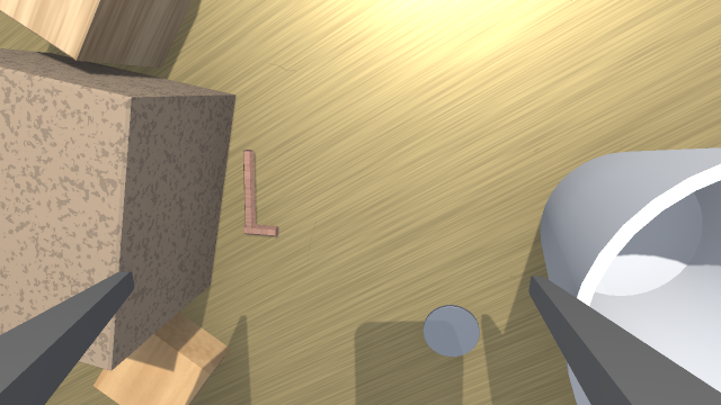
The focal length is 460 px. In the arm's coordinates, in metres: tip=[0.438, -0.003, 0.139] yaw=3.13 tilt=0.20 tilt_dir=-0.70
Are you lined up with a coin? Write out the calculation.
Coin: pixel (451, 331)
Spot straight below the gripper: (377, 196)
Offset right in the picture ≈ 0.033 m
Offset up in the picture ≈ -0.056 m
Picture right, in the arm's axes = (cos(yaw), sin(yaw)) = (cos(3.13), sin(3.13)) = (-1.000, 0.012)
Picture up, in the arm's axes = (-sin(yaw), cos(yaw)) = (-0.012, -1.000)
Move = offset right · picture right + offset up · picture up = 0.033 · (-1.000, 0.012) + (-0.056) · (-0.012, -1.000) = (-0.032, 0.056) m
Goal = tip + move = (0.438, -0.003) + (-0.032, 0.056) = (0.406, 0.053) m
Distance to move = √((-0.032)² + 0.056²) = 0.064 m
Lined up (within 0.02 m)? 0.064 ≥ 0.02, so no
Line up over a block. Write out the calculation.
Block: pixel (166, 367)
Spot straight below the gripper: (377, 196)
Offset right in the picture ≈ -0.087 m
Offset up in the picture ≈ -0.075 m
Picture right, in the arm's axes = (cos(yaw), sin(yaw)) = (cos(3.13), sin(3.13)) = (-1.000, 0.012)
Picture up, in the arm's axes = (-sin(yaw), cos(yaw)) = (-0.012, -1.000)
Move = offset right · picture right + offset up · picture up = -0.087 · (-1.000, 0.012) + (-0.075) · (-0.012, -1.000) = (0.088, 0.074) m
Goal = tip + move = (0.438, -0.003) + (0.088, 0.074) = (0.526, 0.071) m
Distance to move = √(0.088² + 0.074²) = 0.115 m
Lined up before moving (within 0.02 m)? 0.115 ≥ 0.02, so no
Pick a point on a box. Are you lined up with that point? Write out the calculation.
Box: pixel (106, 191)
Spot straight below the gripper: (377, 196)
Offset right in the picture ≈ -0.068 m
Offset up in the picture ≈ 0.014 m
Picture right, in the arm's axes = (cos(yaw), sin(yaw)) = (cos(3.13), sin(3.13)) = (-1.000, 0.012)
Picture up, in the arm's axes = (-sin(yaw), cos(yaw)) = (-0.012, -1.000)
Move = offset right · picture right + offset up · picture up = -0.068 · (-1.000, 0.012) + 0.014 · (-0.012, -1.000) = (0.068, -0.015) m
Goal = tip + move = (0.438, -0.003) + (0.068, -0.015) = (0.506, -0.018) m
Distance to move = √(0.068² + (-0.015)²) = 0.070 m
Lined up (within 0.02 m)? 0.070 ≥ 0.02, so no
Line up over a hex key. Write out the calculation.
Hex key: pixel (251, 200)
Spot straight below the gripper: (377, 196)
Offset right in the picture ≈ -0.052 m
Offset up in the picture ≈ -0.003 m
Picture right, in the arm's axes = (cos(yaw), sin(yaw)) = (cos(3.13), sin(3.13)) = (-1.000, 0.012)
Picture up, in the arm's axes = (-sin(yaw), cos(yaw)) = (-0.012, -1.000)
Move = offset right · picture right + offset up · picture up = -0.052 · (-1.000, 0.012) + (-0.003) · (-0.012, -1.000) = (0.052, 0.002) m
Goal = tip + move = (0.438, -0.003) + (0.052, 0.002) = (0.490, -0.001) m
Distance to move = √(0.052² + 0.002²) = 0.052 m
Lined up before moving (within 0.02 m)? 0.052 ≥ 0.02, so no
